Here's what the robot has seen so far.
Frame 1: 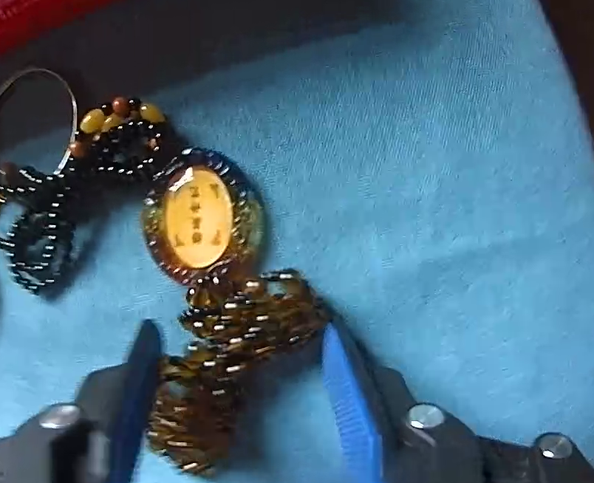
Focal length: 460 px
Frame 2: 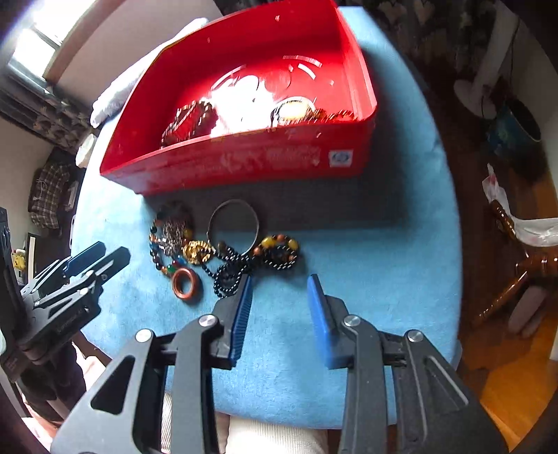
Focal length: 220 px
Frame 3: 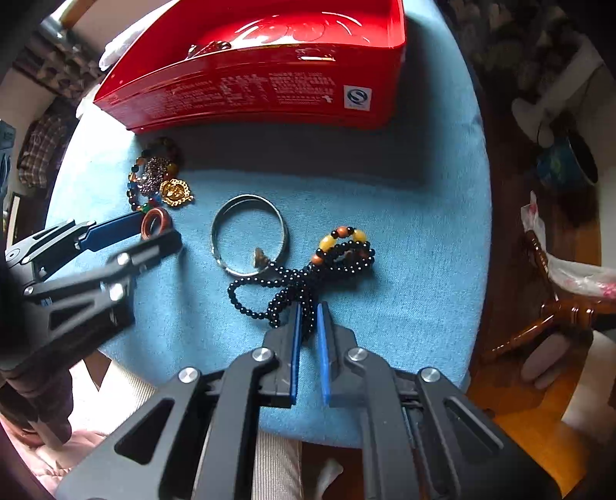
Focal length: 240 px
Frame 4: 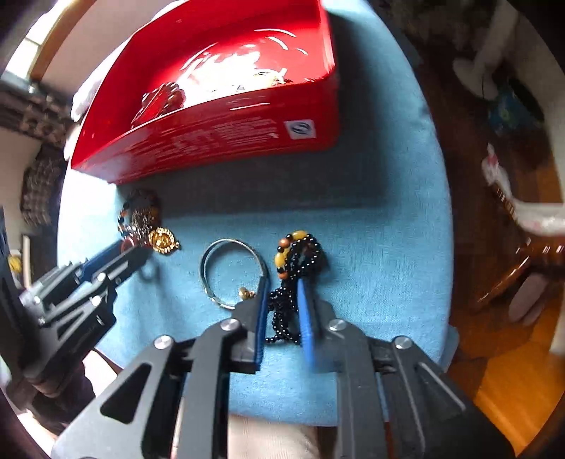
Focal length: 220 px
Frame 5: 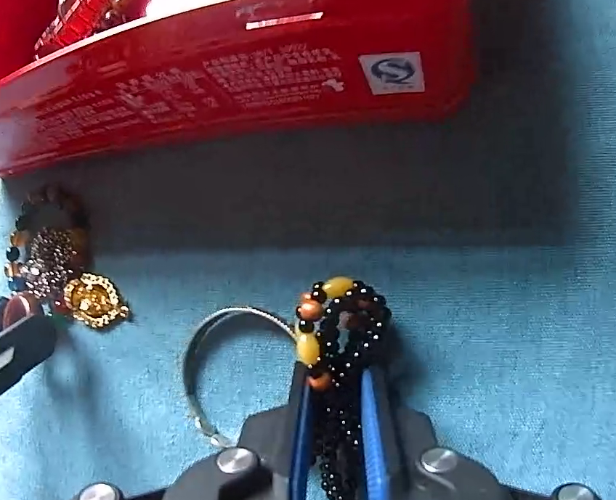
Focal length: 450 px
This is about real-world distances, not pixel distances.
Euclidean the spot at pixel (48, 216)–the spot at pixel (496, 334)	19 cm.
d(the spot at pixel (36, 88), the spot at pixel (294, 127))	9 cm.
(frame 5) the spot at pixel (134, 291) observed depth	16 cm.
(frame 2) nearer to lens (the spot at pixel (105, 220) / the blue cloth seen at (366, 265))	The blue cloth seen at (366, 265).
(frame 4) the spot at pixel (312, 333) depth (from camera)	7 cm.
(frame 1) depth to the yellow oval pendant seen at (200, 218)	12 cm.
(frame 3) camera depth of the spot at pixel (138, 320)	15 cm.
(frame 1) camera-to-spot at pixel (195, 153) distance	13 cm.
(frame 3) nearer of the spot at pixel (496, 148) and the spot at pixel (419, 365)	The spot at pixel (419, 365).
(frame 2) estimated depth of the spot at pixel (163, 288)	18 cm.
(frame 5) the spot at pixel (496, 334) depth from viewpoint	12 cm.
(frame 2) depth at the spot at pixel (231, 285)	16 cm.
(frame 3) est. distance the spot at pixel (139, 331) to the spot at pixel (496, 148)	104 cm.
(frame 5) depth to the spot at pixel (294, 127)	15 cm.
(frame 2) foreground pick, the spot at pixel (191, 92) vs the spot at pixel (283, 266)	The spot at pixel (283, 266).
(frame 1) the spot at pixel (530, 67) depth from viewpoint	12 cm.
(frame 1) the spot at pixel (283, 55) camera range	12 cm.
